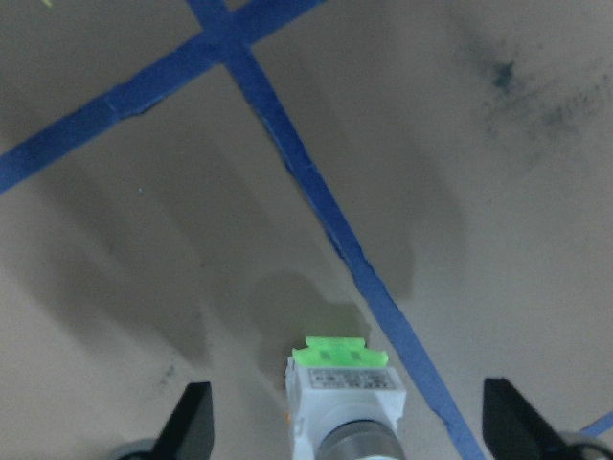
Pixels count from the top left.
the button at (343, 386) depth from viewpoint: 15 centimeters
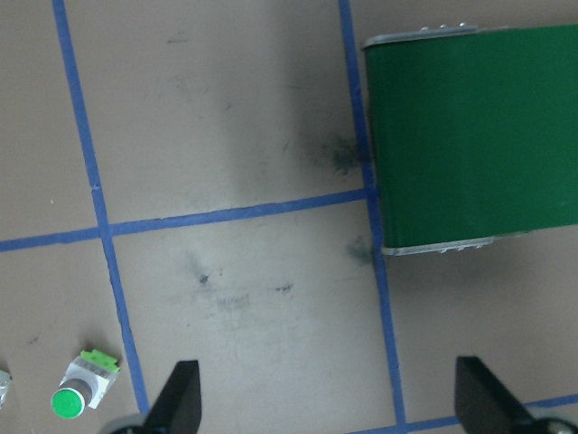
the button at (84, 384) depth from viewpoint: 34 centimeters
